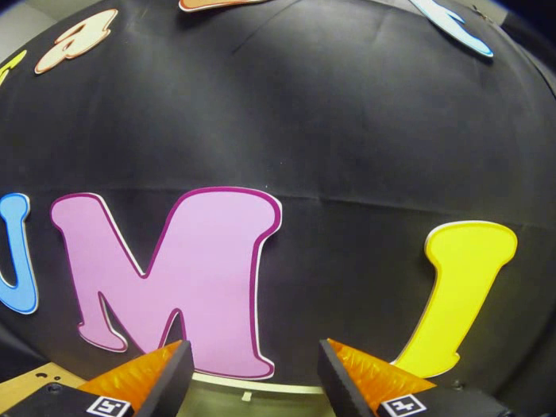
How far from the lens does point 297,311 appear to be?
27.3 cm

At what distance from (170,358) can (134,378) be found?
30 mm

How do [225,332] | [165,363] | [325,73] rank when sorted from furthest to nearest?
[225,332] → [325,73] → [165,363]

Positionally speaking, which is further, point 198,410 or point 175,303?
point 175,303

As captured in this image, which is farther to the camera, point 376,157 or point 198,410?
point 376,157

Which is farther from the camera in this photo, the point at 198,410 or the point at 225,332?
the point at 225,332

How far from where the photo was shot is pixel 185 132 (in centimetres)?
27.1

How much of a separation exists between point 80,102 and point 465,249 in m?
0.59

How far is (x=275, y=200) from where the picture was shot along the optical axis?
0.27 metres

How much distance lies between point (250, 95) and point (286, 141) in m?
0.08

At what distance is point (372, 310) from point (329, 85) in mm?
298

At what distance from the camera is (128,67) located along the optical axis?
273mm

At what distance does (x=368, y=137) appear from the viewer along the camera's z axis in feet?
0.84

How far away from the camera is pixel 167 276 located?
27.9 cm

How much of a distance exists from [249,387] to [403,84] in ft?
1.18

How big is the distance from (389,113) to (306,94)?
9.6cm

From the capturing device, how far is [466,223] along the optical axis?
245 millimetres

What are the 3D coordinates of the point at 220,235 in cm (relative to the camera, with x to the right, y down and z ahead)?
(-6.3, 3.3, 27.1)

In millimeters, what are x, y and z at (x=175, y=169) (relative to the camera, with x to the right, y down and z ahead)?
(-116, -53, 274)

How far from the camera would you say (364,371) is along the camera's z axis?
0.09 meters

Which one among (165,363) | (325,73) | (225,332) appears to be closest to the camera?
(165,363)

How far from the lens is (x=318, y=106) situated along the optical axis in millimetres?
258

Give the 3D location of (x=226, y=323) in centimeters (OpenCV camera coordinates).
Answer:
(-6.1, 15.9, 27.8)
